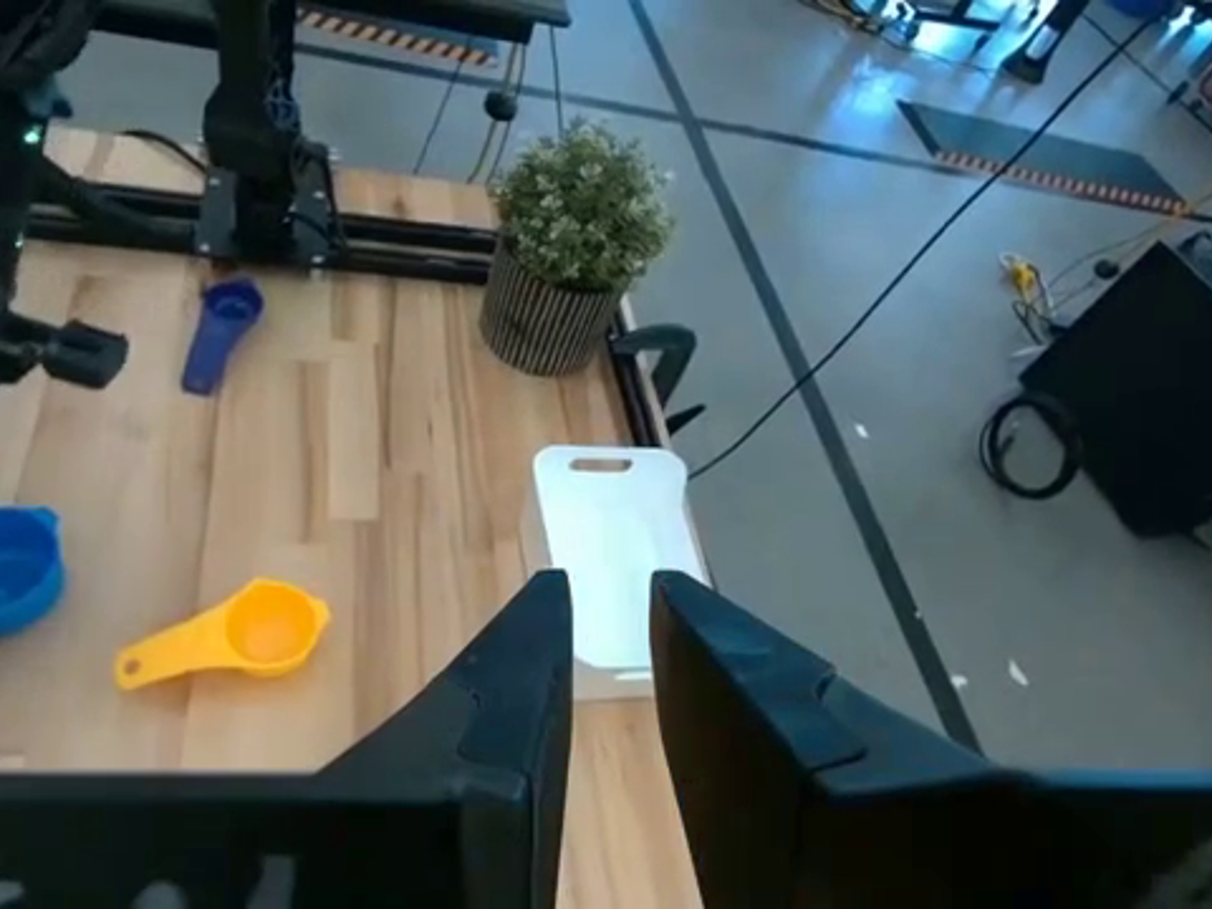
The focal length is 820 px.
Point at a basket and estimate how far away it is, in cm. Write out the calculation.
Position in the image: (609, 569)
Opposite edges: (591, 448), (642, 696)
Size in pixels = sqrt((642 - 591)^2 + (696 - 448)^2) = 253 px
Physical size ≈ 20.6 cm
Distance = focal length * physical size / size in pixels = 820 * 20.6 / 253 = 66.8 cm
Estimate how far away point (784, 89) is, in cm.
353.6
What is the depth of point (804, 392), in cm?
232.1
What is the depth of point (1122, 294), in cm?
223.4
